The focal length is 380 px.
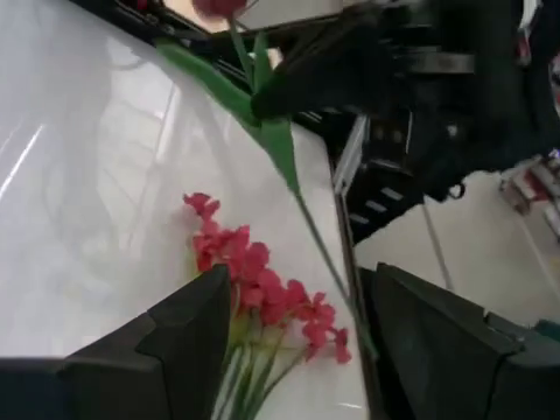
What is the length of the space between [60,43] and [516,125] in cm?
41.5

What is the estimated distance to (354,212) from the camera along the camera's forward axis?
0.767 m

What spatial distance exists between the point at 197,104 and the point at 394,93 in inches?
12.31

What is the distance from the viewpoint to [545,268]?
2953 mm

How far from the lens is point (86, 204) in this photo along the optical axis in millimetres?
306

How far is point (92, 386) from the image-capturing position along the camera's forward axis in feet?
0.123

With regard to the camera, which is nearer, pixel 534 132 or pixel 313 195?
pixel 534 132

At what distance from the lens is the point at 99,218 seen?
1.005 feet

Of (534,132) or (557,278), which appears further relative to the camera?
(557,278)

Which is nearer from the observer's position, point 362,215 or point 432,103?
point 432,103

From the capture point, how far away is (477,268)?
7.913 ft

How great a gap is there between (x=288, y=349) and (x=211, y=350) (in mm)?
263

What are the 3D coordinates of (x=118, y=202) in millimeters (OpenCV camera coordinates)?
(-141, -7, 325)

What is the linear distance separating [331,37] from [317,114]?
1.321ft

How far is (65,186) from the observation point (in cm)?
30.4

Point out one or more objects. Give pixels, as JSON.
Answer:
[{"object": "blossom", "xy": [223, 6]}]

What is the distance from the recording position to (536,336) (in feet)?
0.216

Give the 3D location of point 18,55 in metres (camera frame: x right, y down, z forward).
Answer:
(-0.243, -0.143, 0.343)
